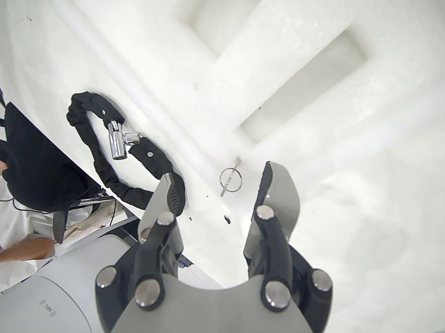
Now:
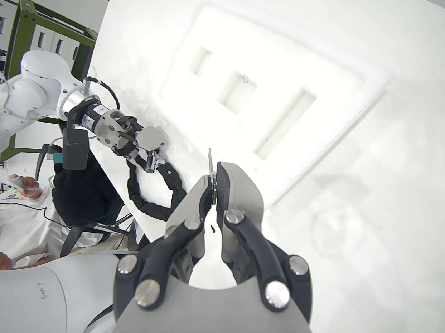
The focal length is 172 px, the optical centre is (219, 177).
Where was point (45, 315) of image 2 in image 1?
[62, 328]
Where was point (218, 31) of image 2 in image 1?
out of view
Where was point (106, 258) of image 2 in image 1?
[105, 243]
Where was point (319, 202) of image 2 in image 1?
[390, 198]
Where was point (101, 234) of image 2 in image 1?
[90, 207]
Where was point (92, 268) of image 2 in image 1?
[93, 259]
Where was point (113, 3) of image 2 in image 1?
out of view
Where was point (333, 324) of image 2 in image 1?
[368, 304]
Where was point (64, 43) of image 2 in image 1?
out of view
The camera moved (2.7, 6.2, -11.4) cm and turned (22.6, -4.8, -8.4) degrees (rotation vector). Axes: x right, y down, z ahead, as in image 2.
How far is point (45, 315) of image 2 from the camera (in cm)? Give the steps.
Match in image 1: (62, 328)
Lens distortion: too large to triangulate
Depth ≈ 31.2 cm
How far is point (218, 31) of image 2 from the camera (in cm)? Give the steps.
Match in image 1: out of view, so can't triangulate
Depth ≈ 24.5 cm
